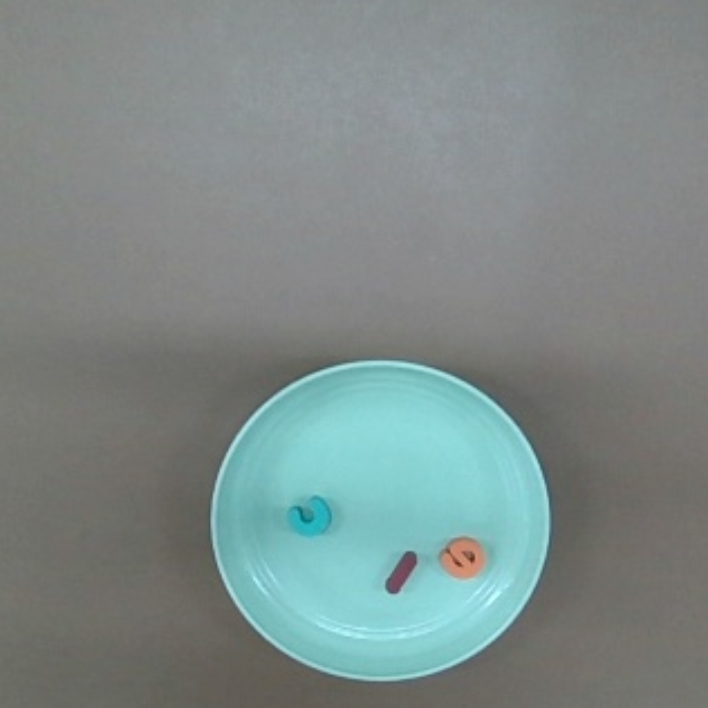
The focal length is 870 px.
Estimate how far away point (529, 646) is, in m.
0.555
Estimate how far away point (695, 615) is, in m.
0.550
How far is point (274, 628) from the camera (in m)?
0.529
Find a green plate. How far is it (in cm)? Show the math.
Position in the image: (417, 462)
Endpoints: (264, 404), (496, 636)
Apparent size = √((496 − 264)² + (636 − 404)²) = 328 px
True size ≈ 19.8 cm
Depth = focal length × true size / apparent size = 870 × 19.8 / 328 = 52.5 cm
